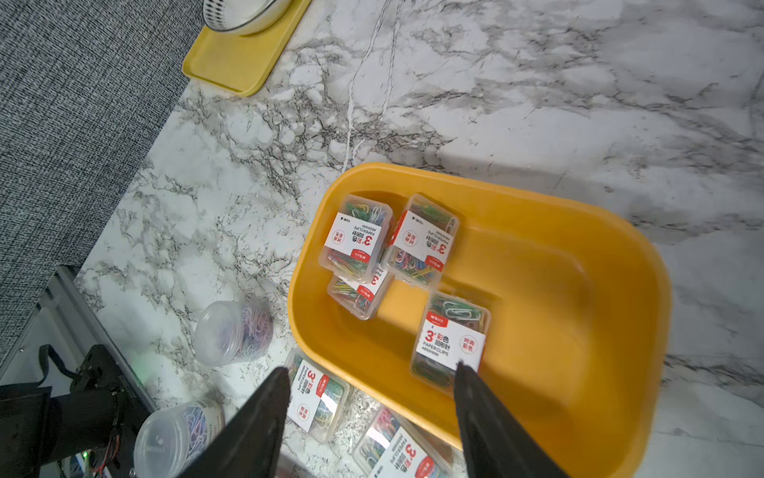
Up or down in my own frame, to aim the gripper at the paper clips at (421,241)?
down

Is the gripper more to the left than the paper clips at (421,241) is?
yes

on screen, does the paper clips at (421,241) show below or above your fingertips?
above

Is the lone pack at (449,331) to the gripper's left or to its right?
right

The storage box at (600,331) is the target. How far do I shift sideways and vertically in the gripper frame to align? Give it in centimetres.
right: 16.5 centimetres, down: 5.9 centimetres

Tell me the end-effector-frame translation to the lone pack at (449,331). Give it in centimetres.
right: 6.2 centimetres, down: 7.9 centimetres, forward: 10.1 centimetres

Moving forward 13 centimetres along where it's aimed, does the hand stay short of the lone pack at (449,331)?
no

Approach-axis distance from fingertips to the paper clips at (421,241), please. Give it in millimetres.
145 millimetres

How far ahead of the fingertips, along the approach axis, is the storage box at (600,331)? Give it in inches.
3.2 inches

